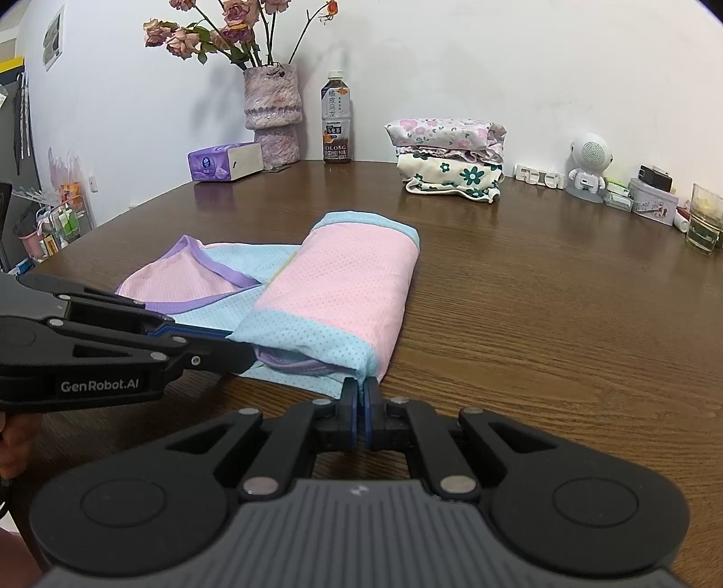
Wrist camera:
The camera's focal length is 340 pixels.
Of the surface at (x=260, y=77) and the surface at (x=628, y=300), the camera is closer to the surface at (x=628, y=300).
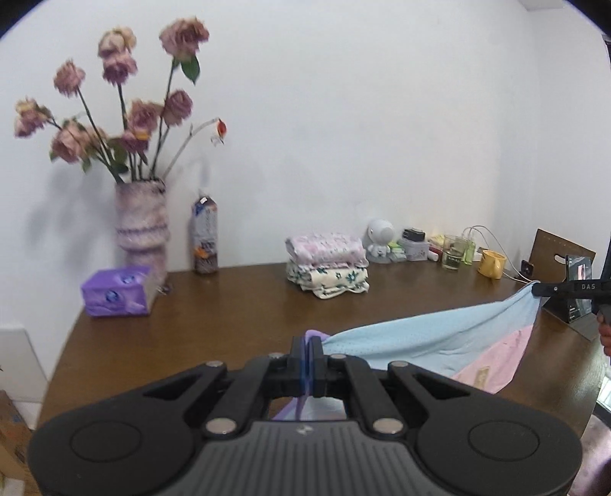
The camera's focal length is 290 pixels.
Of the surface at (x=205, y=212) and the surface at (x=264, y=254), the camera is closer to the surface at (x=205, y=212).
